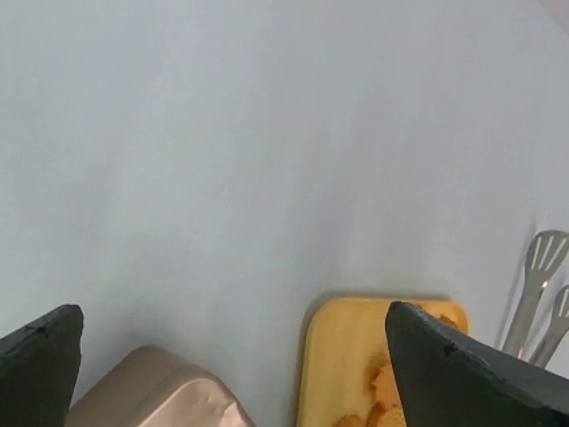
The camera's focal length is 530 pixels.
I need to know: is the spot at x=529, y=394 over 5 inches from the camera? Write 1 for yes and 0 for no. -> 0
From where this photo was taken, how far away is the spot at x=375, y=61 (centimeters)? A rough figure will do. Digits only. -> 46
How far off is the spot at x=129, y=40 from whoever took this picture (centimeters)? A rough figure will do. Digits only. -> 31
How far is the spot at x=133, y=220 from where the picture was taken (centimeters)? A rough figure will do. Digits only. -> 32
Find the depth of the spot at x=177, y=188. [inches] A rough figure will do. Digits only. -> 13
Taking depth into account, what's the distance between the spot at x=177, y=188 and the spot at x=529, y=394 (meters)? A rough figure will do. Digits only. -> 0.28
